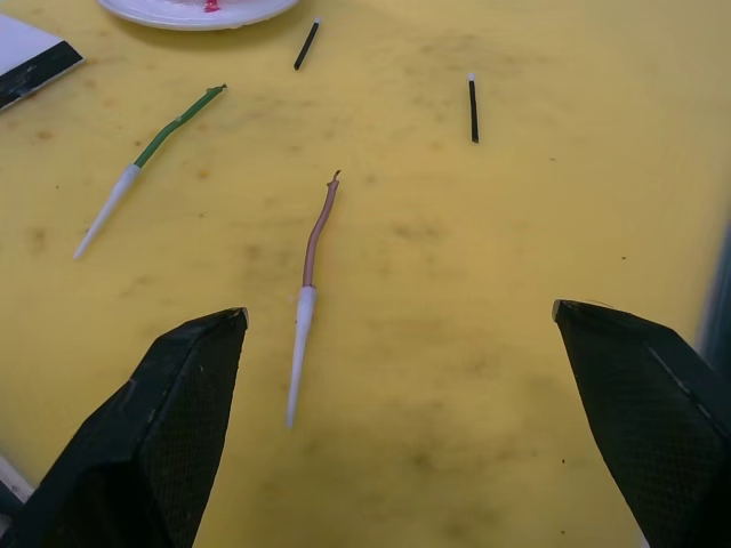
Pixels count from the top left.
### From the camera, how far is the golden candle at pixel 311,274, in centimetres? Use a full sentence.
From where the picture was taken, the golden candle at pixel 311,274 is about 15.7 cm away.

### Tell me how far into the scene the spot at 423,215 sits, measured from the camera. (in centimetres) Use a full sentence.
In camera coordinates, the spot at 423,215 has a depth of 18.1 cm.

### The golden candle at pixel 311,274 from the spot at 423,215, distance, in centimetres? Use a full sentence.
The golden candle at pixel 311,274 and the spot at 423,215 are 5.4 cm apart.

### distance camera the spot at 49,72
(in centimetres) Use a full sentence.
Seen from the camera, the spot at 49,72 lies at a depth of 20.7 cm.

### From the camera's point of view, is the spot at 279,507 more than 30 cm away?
Nope

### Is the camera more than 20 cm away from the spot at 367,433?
Nope

